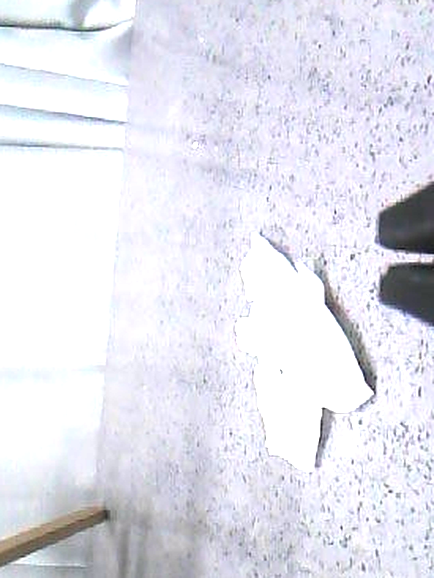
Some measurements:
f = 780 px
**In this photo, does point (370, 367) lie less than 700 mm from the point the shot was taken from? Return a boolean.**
true

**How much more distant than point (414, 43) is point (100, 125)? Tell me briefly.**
It's 412 mm farther away.

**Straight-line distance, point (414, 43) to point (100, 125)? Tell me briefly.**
That's roughly 453 mm.

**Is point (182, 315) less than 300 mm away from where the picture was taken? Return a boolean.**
false

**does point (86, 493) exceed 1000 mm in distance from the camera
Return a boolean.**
false

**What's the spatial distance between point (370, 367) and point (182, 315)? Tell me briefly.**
Close to 232 mm.

